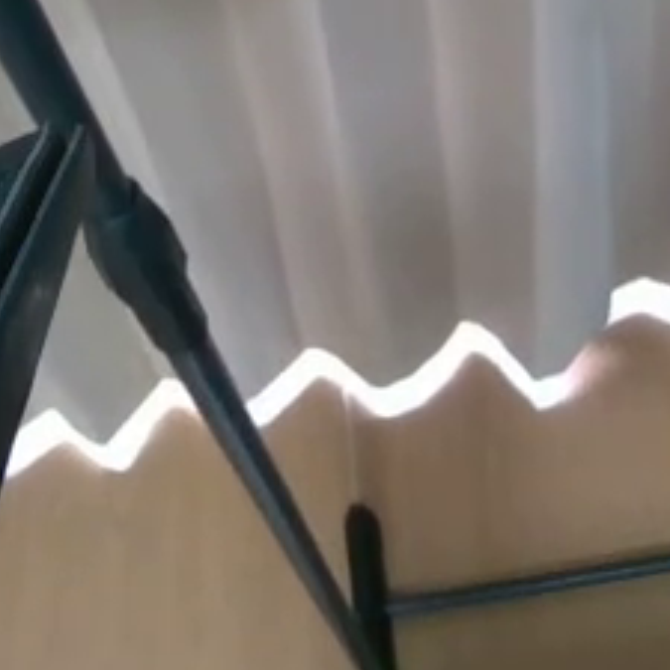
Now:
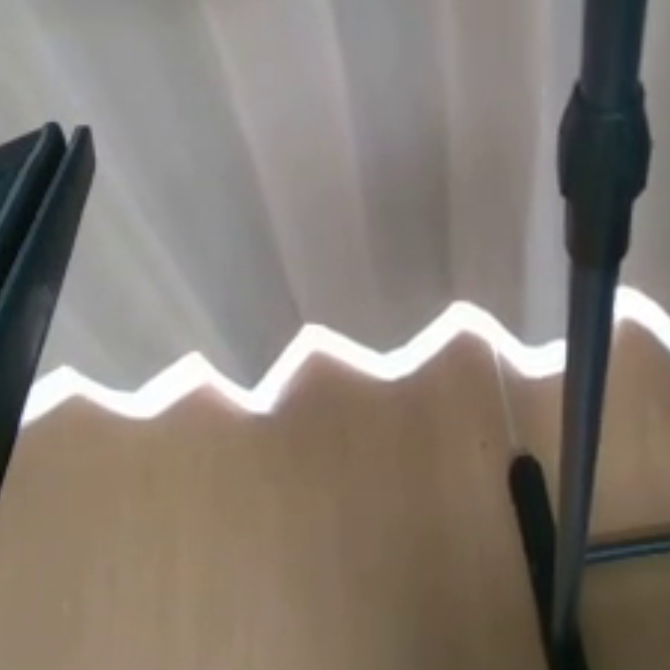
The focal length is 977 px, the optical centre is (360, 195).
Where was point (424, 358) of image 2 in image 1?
[275, 408]
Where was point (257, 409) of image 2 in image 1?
[111, 461]
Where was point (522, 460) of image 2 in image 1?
[356, 511]
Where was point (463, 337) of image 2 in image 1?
[313, 387]
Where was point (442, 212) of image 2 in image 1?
[264, 269]
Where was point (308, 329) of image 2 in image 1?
[153, 381]
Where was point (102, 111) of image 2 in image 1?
out of view
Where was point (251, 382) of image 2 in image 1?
[106, 434]
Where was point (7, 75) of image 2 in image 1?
out of view
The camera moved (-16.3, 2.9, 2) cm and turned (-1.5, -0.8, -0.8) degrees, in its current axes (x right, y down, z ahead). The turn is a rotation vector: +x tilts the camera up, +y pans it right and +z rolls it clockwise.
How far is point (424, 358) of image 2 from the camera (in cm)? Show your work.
Same point in image 1: (275, 408)
Lens distortion: small
Corrected for the turn = (275, 408) rotated by (1.5, 0.8, 0.8) degrees = (286, 380)
Shift in x = 286 - 424 = -138 px
Pixels from centre = 286 - 360 = -74 px
Depth = (focal length * move right - pixels from centre * move ahead) / shift = (977 * (-16.3) - (-74) * 2) / (-138) = (-15925.1 - (-148)) / (-138) = -15777.1 / (-138) = 114.3 cm
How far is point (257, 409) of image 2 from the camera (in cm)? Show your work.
Same point in image 1: (111, 461)
Lens distortion: small
Corrected for the turn = (111, 461) rotated by (1.5, 0.8, 0.8) degrees = (124, 429)
Shift in x = 124 - 257 = -133 px
Pixels from centre = 124 - 360 = -236 px
Depth = (focal length * move right - pixels from centre * move ahead) / shift = (977 * (-16.3) - (-236) * 2) / (-133) = (-15925.1 - (-472)) / (-133) = -15453.1 / (-133) = 116.2 cm
